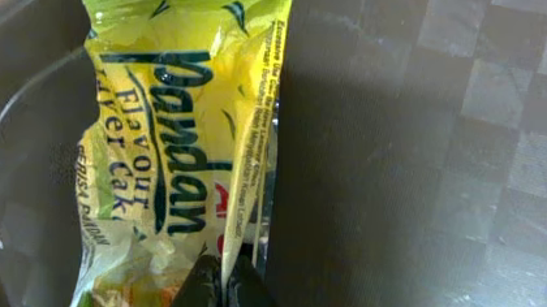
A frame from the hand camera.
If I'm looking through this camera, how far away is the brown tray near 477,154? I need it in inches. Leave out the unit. 3.8
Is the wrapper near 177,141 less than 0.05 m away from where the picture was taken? No.
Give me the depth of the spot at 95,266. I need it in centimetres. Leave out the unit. 8.6
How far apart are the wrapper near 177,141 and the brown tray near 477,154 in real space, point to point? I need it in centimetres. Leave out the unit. 6.3
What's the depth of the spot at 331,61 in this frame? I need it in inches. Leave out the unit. 3.9
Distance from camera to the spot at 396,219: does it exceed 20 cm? No.
